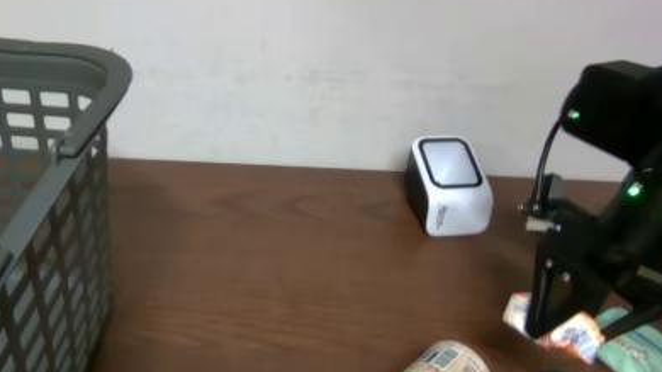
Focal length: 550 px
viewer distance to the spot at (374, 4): 72cm
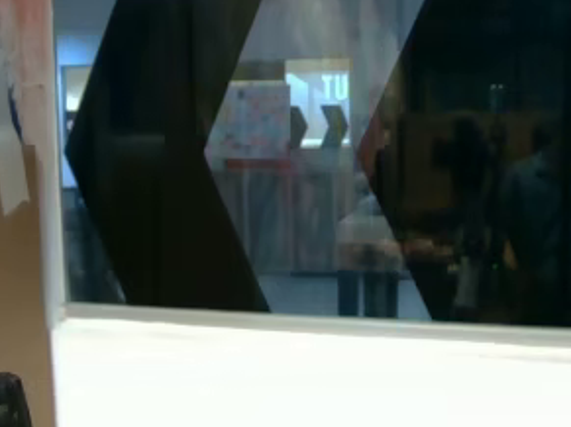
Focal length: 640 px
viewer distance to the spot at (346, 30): 77cm
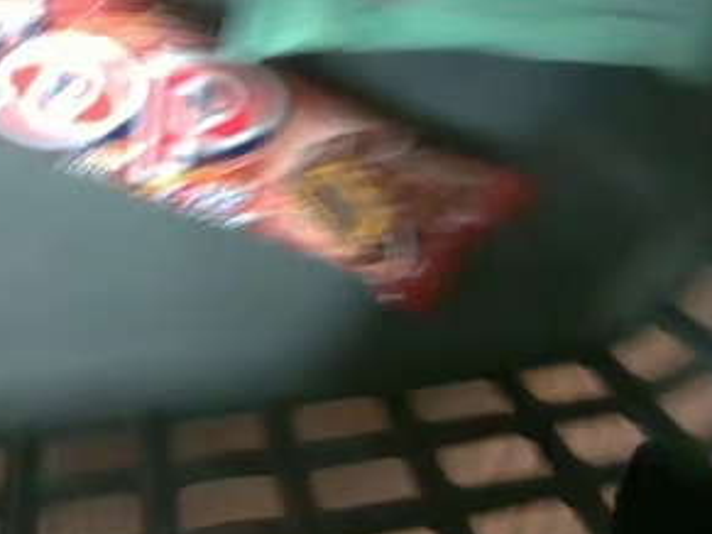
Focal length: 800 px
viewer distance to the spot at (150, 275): 22cm
